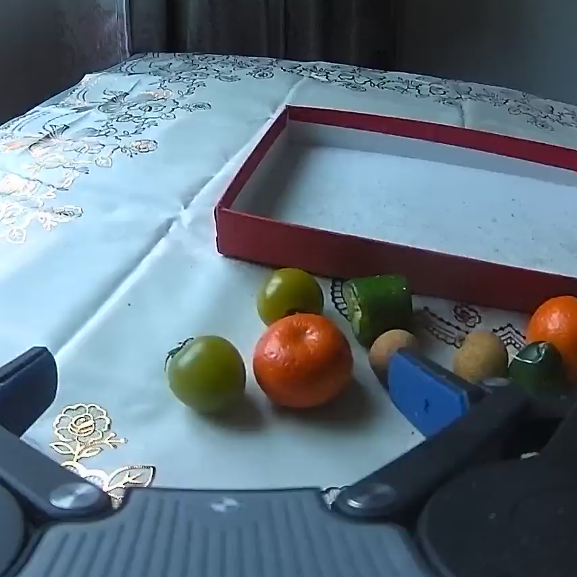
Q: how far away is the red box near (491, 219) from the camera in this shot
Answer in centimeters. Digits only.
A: 33.9
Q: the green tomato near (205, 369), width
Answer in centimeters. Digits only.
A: 3.4
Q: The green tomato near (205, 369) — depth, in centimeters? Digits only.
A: 20.9
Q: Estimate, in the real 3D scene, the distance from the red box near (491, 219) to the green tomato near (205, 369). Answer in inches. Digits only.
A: 10.0
